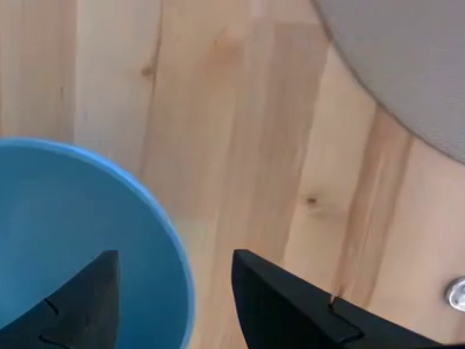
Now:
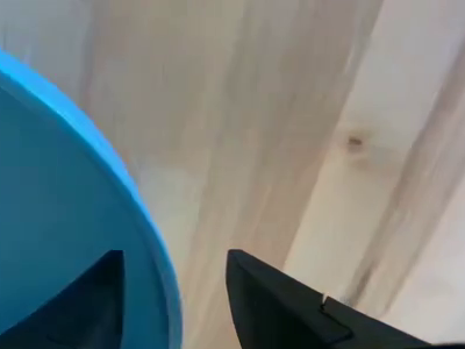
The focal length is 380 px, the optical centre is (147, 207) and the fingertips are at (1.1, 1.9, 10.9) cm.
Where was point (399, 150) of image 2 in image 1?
[342, 204]
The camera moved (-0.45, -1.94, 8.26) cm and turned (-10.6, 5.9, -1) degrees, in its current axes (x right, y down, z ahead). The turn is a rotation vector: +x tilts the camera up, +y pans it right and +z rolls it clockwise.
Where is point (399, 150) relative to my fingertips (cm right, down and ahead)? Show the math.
Same point in image 1: (342, 204)
Lens distortion: small
Without the rotation = (342, 204) rotated by (10.6, -5.9, 1) degrees = (298, 138)
Shift in x = 298 − 399 = -101 px
Pixels from centre = 298 − 147 = 151 px
Depth = (focal length × move right − pixels from centre × move ahead) ÷ shift = (380 × (-0.45) − 151 × 8.26) ÷ (-101) = (-171 − 1247.26) ÷ (-101) = -1418.26 ÷ (-101) = 14.0 cm
Right of the camera = (x − centre x) × depth ÷ focal length = (399 − 147) × 14.0 ÷ 380 = 9.3 cm
Down from the camera = (y − centre y) × depth ÷ focal length = (150 − 207) × 14.0 ÷ 380 = -2.1 cm
Offset = (right, down, depth) − fingertips = (9.3, -2.1, 14.0) − (1.1, 1.9, 10.9) = (8.2, -4.0, 3.1) cm
Is that point where the fingertips would close? no
